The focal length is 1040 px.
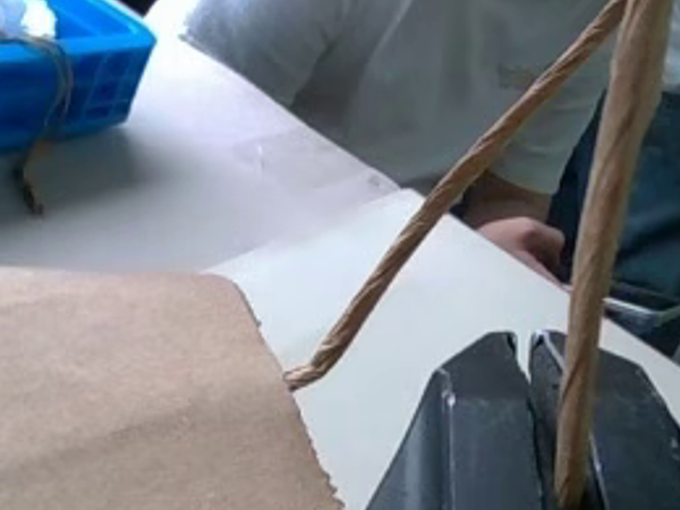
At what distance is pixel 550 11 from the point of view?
2.900ft

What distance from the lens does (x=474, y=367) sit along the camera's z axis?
3.16 inches

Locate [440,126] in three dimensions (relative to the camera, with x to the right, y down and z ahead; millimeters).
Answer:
(90, -112, 908)

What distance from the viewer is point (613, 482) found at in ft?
0.22

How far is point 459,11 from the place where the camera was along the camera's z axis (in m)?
0.87

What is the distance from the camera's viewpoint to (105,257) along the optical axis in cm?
45.2

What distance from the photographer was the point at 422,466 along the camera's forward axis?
0.229 ft

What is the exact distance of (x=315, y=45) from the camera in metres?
0.85

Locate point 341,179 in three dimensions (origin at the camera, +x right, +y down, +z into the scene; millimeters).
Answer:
(2, -49, 674)

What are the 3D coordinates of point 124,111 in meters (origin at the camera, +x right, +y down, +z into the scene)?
(-0.112, -0.076, 0.562)

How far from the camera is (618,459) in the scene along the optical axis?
6.9 cm

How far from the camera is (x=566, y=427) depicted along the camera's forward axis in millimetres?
69
